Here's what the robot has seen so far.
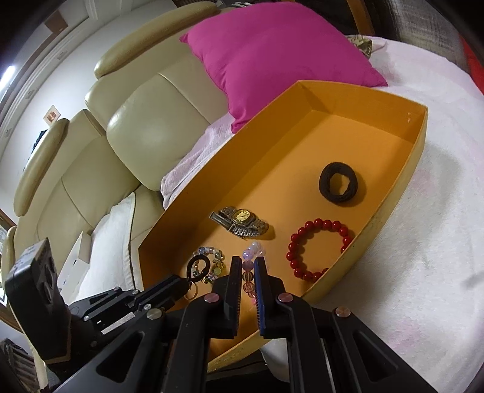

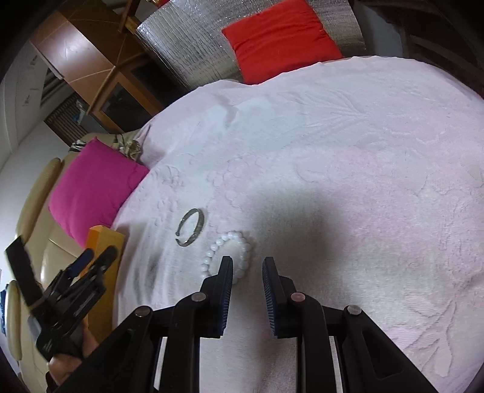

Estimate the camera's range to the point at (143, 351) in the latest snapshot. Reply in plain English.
Close to 4.1 cm.
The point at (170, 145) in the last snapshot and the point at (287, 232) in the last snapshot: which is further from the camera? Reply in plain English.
The point at (170, 145) in the last snapshot, I'd say.
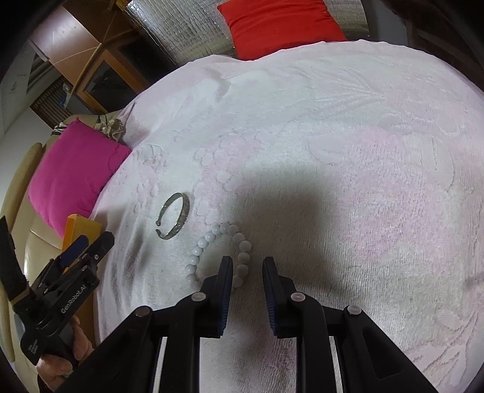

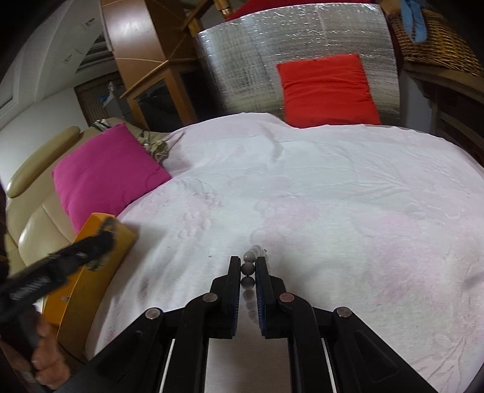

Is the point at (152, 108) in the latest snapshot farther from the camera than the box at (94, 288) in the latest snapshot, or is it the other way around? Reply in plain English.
The point at (152, 108) in the latest snapshot is more distant.
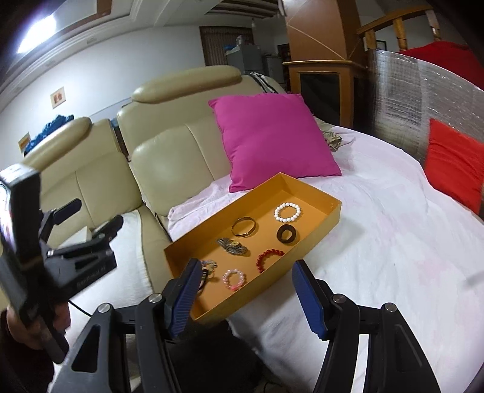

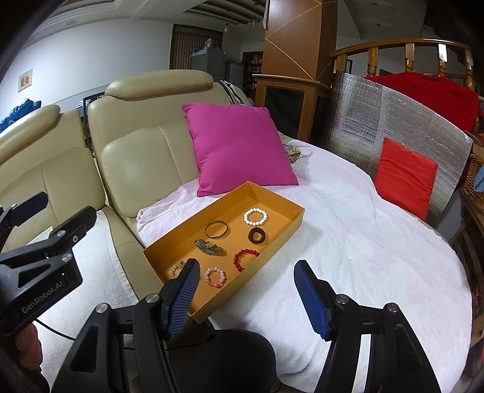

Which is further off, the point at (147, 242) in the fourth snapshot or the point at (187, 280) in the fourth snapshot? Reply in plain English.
The point at (147, 242) in the fourth snapshot, I'd say.
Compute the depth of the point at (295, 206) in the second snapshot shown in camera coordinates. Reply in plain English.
Somewhere near 18.6 cm.
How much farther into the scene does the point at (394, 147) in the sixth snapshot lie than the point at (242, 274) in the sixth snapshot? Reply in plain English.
That's about 44.5 cm.
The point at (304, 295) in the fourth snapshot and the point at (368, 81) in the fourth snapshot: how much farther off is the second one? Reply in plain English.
About 39.9 cm.
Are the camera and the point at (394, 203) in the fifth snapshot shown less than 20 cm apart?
No.
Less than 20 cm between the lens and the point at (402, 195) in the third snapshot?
Yes.
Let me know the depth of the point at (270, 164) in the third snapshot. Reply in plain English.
I'd say 17.0 cm.
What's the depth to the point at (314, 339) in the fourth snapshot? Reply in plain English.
Close to 4.7 cm.
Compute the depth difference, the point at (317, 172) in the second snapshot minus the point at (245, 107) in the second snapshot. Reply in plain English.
About -20.7 cm.
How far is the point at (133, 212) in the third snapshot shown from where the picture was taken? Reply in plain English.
It's roughly 26.4 cm from the lens.
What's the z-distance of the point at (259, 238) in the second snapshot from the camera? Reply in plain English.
19.0 cm.
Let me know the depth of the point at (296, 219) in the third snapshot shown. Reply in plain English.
Maybe 13.7 cm.
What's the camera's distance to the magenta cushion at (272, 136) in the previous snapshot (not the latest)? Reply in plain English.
Roughly 52.9 cm.
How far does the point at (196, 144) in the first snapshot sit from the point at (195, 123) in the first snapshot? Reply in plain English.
Somewhere around 5.2 cm.
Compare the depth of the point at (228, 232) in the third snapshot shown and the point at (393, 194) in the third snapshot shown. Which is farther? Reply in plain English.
The point at (228, 232) in the third snapshot shown, by depth.
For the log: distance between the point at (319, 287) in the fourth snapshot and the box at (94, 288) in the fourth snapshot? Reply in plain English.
I'd say 35.2 cm.
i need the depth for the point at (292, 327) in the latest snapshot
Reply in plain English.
It's roughly 30.4 cm from the lens.
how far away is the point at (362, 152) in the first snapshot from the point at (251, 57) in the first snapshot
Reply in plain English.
It's about 26.4 cm.
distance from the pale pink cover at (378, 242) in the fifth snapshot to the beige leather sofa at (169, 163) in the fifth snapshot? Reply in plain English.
About 64.4 cm, straight-line.
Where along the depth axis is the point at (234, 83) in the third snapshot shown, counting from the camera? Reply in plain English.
It's roughly 32.8 cm from the lens.
